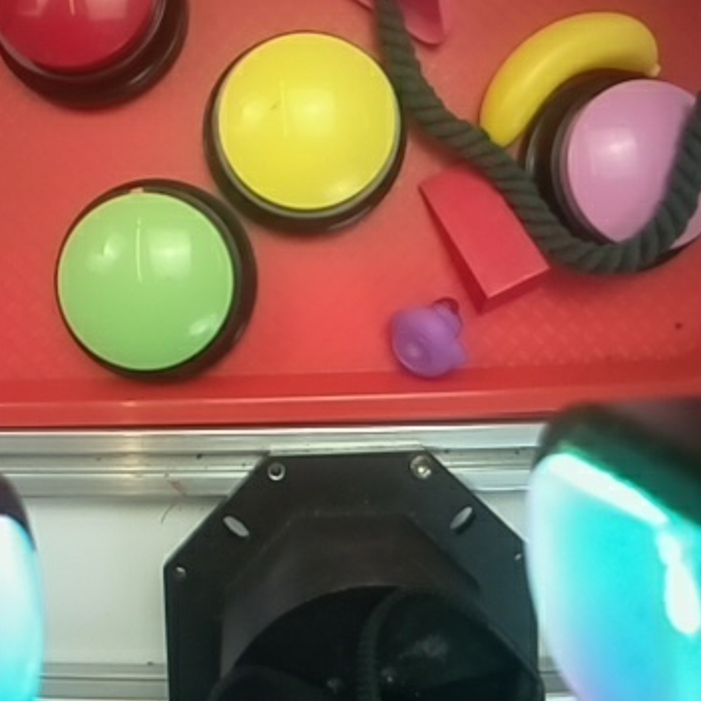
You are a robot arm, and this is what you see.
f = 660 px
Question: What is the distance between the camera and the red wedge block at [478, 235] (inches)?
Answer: That's 10.9 in.

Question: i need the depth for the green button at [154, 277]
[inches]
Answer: Somewhere near 10.1 in.

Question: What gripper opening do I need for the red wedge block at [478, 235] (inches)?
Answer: I'd put it at 1.2 in.

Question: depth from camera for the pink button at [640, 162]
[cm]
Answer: 25.5 cm from the camera.

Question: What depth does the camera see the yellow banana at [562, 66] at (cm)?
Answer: I'd estimate 27.0 cm.

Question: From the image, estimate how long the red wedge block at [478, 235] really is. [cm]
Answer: About 5.9 cm.

